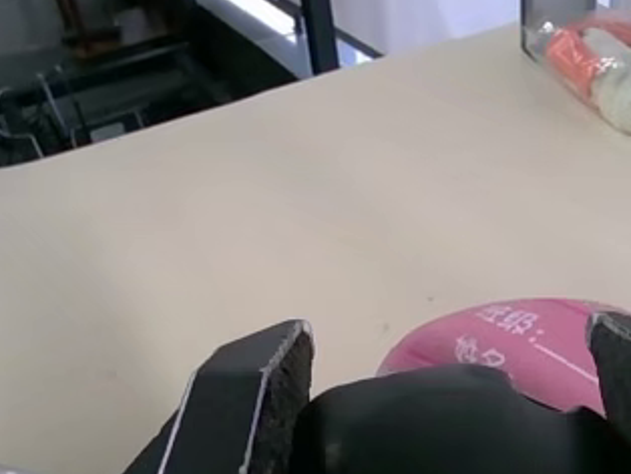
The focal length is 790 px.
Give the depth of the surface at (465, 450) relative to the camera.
7.3cm, roughly.
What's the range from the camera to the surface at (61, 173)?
The depth is 80.4cm.
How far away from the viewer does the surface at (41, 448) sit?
Looks like 50.2cm.
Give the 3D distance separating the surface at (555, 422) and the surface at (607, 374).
Somewhere around 1.3cm.
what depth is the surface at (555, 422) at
It's roughly 7.8cm from the lens.
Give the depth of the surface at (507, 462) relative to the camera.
Looks like 7.3cm.
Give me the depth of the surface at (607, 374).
Close to 8.7cm.
